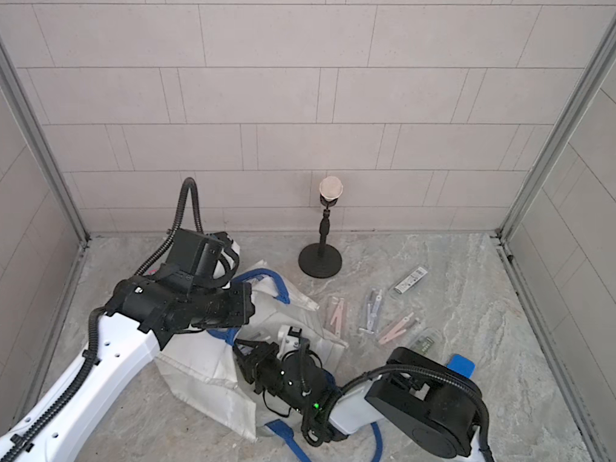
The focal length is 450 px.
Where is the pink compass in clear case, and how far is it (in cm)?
(394, 332), 101.6 cm
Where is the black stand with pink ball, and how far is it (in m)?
(322, 259), 1.152 m
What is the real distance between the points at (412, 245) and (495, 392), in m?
0.435
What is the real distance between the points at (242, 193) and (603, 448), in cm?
96.6
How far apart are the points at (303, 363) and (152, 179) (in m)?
0.654
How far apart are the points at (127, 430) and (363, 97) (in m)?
0.844
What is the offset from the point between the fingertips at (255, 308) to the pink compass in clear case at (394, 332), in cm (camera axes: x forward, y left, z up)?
25.7, -30.3, -7.7
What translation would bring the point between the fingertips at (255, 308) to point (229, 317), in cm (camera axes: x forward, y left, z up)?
-9.5, 3.4, -0.5
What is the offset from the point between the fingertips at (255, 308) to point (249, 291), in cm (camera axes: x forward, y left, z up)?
-9.5, 0.5, 3.3
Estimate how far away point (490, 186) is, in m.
1.142
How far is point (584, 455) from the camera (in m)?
0.850
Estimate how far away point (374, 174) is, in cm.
112.2
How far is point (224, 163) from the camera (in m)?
1.103
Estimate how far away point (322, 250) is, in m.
1.139
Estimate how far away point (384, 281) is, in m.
1.125
